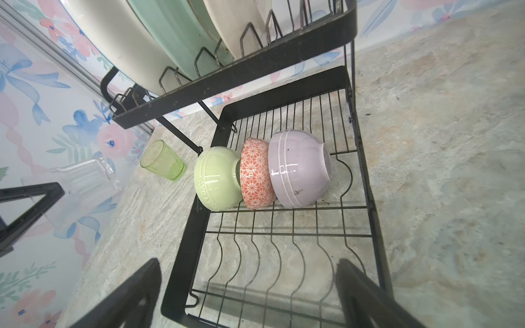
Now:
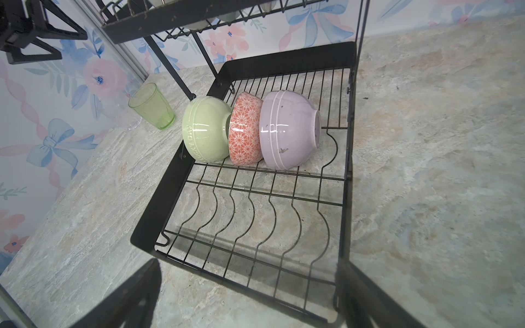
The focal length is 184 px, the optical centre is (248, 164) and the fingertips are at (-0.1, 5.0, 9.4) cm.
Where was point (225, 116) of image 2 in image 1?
[234, 163]
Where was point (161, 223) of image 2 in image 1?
[188, 283]
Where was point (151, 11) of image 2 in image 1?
[155, 101]
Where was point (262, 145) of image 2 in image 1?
[274, 187]
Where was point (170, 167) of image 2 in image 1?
[188, 222]
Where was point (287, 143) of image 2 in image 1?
[300, 182]
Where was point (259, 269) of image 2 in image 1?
[297, 320]
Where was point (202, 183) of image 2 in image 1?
[221, 232]
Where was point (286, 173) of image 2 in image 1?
[304, 208]
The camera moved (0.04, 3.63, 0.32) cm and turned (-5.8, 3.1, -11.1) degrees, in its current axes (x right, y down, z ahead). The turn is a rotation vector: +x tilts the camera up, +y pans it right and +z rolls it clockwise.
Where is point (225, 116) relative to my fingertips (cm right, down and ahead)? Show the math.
Match in image 1: (234, 163)
Lens distortion: small, but non-square pixels can throw off triangulation
Depth by eye ≈ 30.1 cm
Right of the camera ≈ -3.7 cm
Down from the camera ≈ -7.3 cm
Offset = (right, down, depth) - fingertips = (-3.7, -7.3, 30.1) - (-0.1, 5.0, 9.4) = (-3.6, -12.3, 20.7) cm
Would closing now pinch that exact spot? no
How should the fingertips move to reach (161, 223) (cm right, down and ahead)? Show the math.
Match in image 1: (188, 283)
Lens distortion: small, but non-square pixels can throw off triangulation
Depth by eye ≈ 31.6 cm
Right of the camera ≈ -14.8 cm
Down from the camera ≈ 9.6 cm
Offset = (right, down, depth) - fingertips = (-14.8, 9.6, 31.6) - (-0.1, 5.0, 9.4) = (-14.7, 4.6, 22.2) cm
Would closing now pinch that exact spot? no
